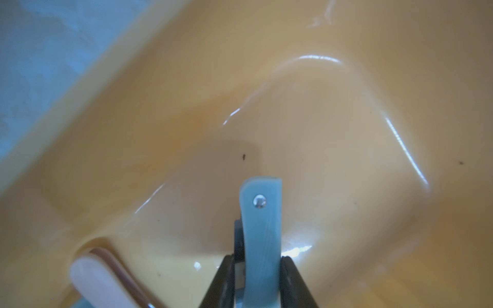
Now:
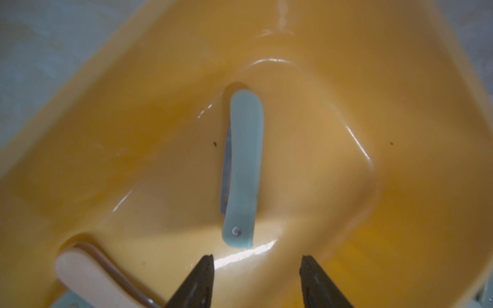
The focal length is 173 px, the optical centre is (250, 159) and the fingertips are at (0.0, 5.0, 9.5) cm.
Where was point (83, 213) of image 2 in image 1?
[102, 218]
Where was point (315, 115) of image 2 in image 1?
[360, 123]
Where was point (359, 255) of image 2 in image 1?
[405, 293]
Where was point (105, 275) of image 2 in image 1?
[119, 286]
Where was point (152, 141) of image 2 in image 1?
[175, 147]
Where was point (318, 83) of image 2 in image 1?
[367, 85]
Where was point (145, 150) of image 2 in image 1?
[167, 156]
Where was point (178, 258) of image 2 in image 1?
[194, 274]
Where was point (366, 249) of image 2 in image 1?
[413, 286]
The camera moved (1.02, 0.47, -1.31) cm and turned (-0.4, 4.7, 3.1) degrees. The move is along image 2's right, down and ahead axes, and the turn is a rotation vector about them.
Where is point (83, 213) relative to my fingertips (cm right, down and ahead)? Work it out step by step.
Match in image 1: (102, 218)
Lens distortion: small
Without the rotation = (102, 218) rotated by (0.4, -4.7, -3.1) degrees = (80, 230)
Shift in y = 230 − 213 = 17 px
Pixels from centre = 230 − 159 = 71 px
Depth = (focal length × move down − pixels from centre × move ahead) ÷ shift = (173 × 0.47 − 71 × (-1.31)) ÷ 17 = (81.31 − (-93.01)) ÷ 17 = 174.32 ÷ 17 = 10.3 cm
Right of the camera ≈ -10.0 cm
Down from the camera ≈ 3.0 cm
Offset = (right, down, depth) − fingertips = (-10.0, 3.0, 10.3) − (0.0, 5.0, 9.5) = (-10.0, -2.0, 0.8) cm
Is that point where the fingertips would close? no
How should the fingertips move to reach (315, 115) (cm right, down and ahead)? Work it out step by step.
Match in image 1: (360, 123)
Lens distortion: small
Without the rotation = (360, 123) rotated by (0.4, -4.7, -3.1) degrees = (339, 118)
Shift in x = 339 − 315 = 24 px
Pixels from centre = 339 − 250 = 89 px
Depth = (focal length × move right − pixels from centre × move ahead) ÷ shift = (173 × 1.02 − 89 × (-1.31)) ÷ 24 = (176.46 − (-116.59)) ÷ 24 = 293.05 ÷ 24 = 12.2 cm
Right of the camera = (x − centre x) × depth ÷ focal length = (315 − 250) × 12.2 ÷ 173 = 4.6 cm
Down from the camera = (y − centre y) × depth ÷ focal length = (115 − 159) × 12.2 ÷ 173 = -3.1 cm
Offset = (right, down, depth) − fingertips = (4.6, -3.1, 12.2) − (0.0, 5.0, 9.5) = (4.6, -8.1, 2.7) cm
Is that point where the fingertips would close? no
